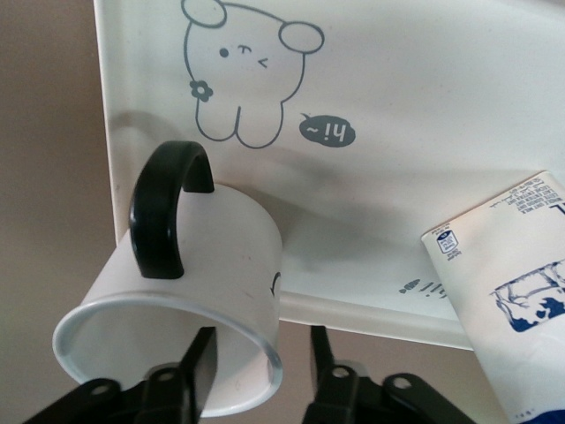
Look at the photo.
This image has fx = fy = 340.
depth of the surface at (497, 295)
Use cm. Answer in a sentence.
From where the picture was taken, the surface at (497, 295) is about 15.2 cm away.

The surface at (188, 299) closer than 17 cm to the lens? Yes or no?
Yes

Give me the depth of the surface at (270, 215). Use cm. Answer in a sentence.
Measured from the camera, the surface at (270, 215) is 20.4 cm away.

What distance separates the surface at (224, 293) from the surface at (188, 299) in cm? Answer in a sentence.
The 3D distance between the surface at (224, 293) and the surface at (188, 299) comes to 1.4 cm.

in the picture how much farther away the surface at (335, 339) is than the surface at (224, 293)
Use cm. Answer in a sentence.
The depth offset of the surface at (335, 339) relative to the surface at (224, 293) is 15.1 cm.

